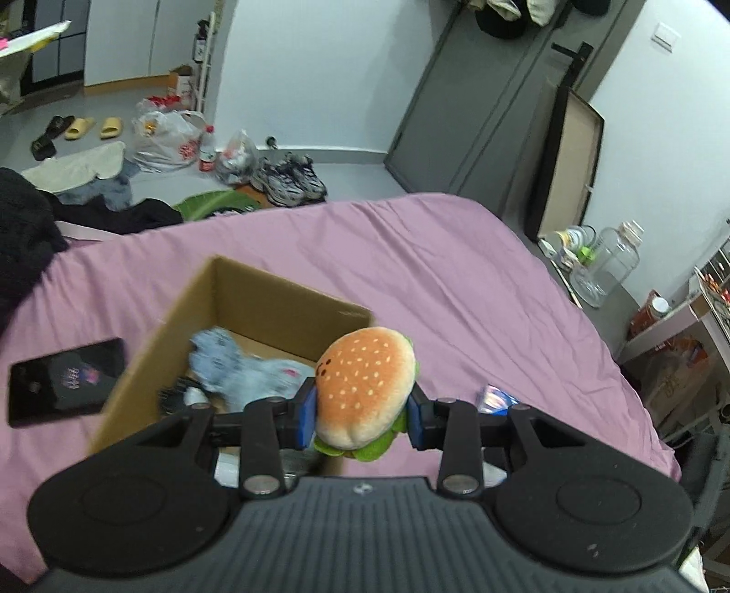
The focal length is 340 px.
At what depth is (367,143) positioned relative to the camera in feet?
5.024

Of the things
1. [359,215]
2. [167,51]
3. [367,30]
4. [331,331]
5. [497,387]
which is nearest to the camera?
[331,331]

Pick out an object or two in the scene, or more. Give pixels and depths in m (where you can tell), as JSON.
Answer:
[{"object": "open cardboard box", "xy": [273, 297], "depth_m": 0.284}, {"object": "black phone", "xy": [65, 381]}, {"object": "light blue soft toy", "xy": [241, 370], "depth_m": 0.245}, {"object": "plush hamburger", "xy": [365, 388], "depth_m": 0.124}]

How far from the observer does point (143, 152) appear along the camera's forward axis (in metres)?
1.012

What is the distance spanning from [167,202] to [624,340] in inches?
56.47

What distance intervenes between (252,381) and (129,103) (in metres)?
2.092

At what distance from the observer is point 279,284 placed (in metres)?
0.273

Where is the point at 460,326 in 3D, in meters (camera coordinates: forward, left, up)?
(0.427, -0.127, -0.028)

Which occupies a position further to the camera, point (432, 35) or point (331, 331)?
point (432, 35)

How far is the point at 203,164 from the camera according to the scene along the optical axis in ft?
3.674

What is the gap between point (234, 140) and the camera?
109.5 centimetres

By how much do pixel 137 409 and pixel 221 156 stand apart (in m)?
1.183

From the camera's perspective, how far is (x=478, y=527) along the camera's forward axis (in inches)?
1.84

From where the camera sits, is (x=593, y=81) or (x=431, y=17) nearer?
(x=593, y=81)

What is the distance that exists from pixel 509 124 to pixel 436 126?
1.262 ft

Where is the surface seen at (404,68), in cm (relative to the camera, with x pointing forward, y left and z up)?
(124.7, -19.3, 105.6)

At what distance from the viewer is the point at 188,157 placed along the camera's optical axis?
113.1 centimetres

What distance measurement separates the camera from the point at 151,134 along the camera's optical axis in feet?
3.122
